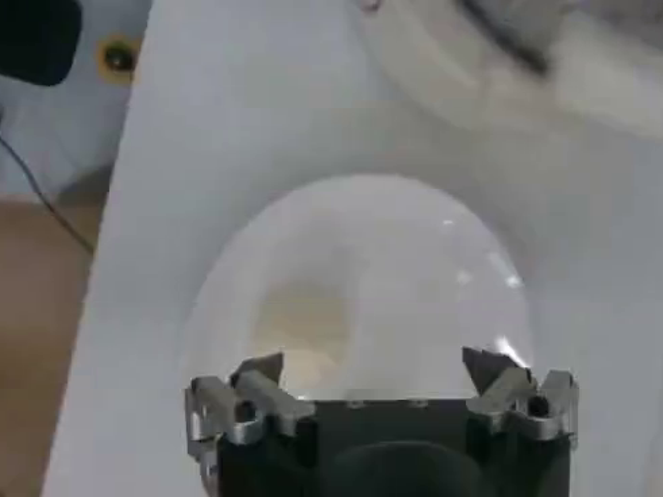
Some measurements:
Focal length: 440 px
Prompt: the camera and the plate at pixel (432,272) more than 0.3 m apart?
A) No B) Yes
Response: B) Yes

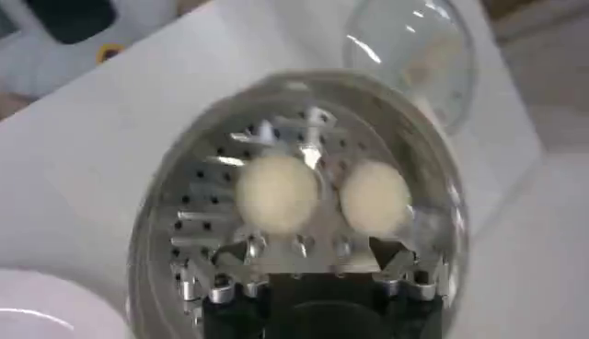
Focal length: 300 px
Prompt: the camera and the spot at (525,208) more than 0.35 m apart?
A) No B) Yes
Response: B) Yes

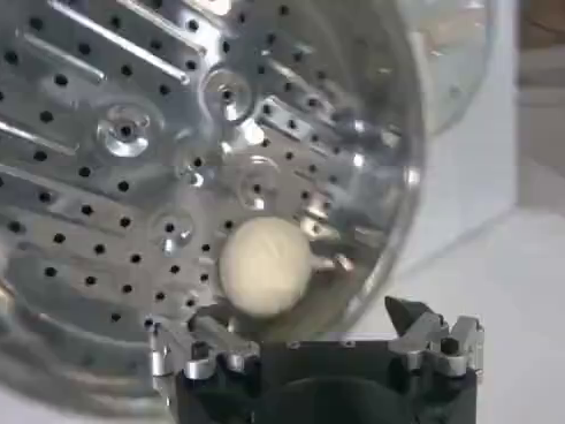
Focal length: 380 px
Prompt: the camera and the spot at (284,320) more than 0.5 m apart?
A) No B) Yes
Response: A) No

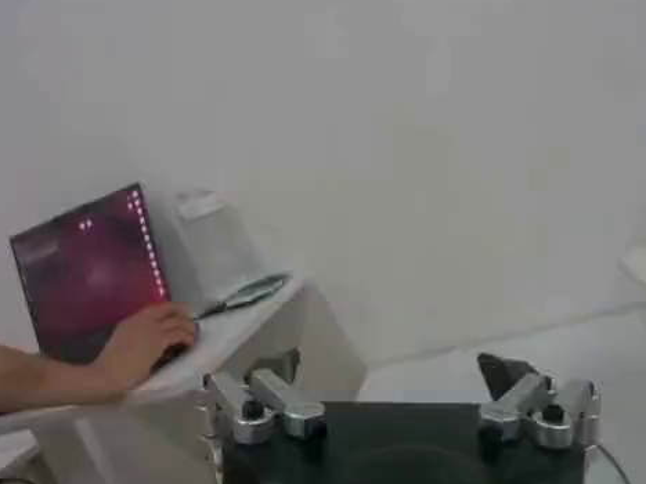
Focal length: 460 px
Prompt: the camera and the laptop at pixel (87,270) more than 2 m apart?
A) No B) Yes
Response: A) No

